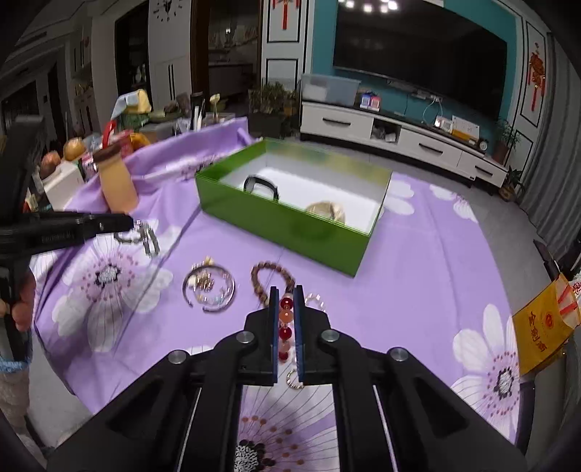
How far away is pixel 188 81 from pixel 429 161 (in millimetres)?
2700

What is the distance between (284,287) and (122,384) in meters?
0.232

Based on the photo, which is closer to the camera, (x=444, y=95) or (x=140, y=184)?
(x=140, y=184)

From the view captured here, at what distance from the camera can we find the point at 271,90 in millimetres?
1675

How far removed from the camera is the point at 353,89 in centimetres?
141.8

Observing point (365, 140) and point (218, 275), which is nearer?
point (218, 275)

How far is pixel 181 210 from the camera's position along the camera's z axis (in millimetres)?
349

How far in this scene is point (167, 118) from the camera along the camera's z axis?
20.11 inches

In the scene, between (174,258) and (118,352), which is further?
(174,258)

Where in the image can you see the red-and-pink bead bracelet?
[285,329]

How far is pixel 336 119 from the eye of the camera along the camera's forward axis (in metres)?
1.617

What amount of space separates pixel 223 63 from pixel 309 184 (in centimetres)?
325.0

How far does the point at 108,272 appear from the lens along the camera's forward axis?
25.5cm

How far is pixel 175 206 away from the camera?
352 mm

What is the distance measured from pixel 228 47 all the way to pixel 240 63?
2.161 ft

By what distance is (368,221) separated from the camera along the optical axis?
36.4 cm

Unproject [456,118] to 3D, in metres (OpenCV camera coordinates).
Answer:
(1.552, -1.082, 1.399)

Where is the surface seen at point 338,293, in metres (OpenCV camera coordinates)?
(0.062, 0.070, 0.262)
